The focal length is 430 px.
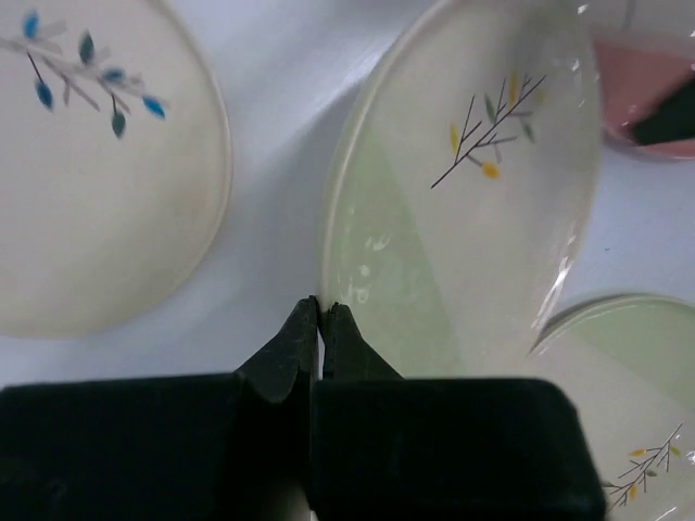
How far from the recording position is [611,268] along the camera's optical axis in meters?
0.284

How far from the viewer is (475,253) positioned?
19.3 centimetres

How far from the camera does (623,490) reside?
327 millimetres

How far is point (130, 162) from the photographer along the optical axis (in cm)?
22.8

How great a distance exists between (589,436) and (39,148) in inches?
15.66

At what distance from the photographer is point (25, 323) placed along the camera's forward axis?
239mm

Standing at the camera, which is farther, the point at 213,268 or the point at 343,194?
the point at 213,268

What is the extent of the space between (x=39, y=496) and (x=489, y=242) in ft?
0.625

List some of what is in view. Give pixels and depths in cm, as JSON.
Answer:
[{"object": "blue-sprig plate", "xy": [98, 195], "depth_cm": 22.9}]

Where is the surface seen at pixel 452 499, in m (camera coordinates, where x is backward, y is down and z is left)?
(-0.030, 0.017, -0.007)

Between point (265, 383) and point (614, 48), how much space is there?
11.13 inches

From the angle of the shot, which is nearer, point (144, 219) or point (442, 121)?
point (442, 121)

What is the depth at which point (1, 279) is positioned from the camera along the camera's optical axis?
0.761 feet

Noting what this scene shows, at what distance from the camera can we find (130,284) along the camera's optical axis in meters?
0.242

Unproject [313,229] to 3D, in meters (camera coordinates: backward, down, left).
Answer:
(-0.252, -0.019, 0.023)

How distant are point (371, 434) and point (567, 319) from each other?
0.959 ft

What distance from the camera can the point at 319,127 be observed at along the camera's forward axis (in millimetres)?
240

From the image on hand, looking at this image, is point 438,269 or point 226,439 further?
point 438,269
